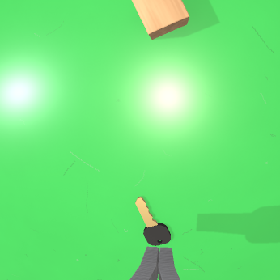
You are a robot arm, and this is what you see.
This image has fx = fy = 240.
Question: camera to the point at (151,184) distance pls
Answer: ~0.166 meters.

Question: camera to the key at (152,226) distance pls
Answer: ~0.174 meters.

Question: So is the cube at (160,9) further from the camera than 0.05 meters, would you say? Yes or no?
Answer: Yes.

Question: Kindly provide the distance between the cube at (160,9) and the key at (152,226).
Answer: ~0.148 meters.

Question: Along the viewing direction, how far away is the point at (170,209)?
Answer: ~0.170 meters.

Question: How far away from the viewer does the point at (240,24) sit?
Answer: ~0.128 meters.

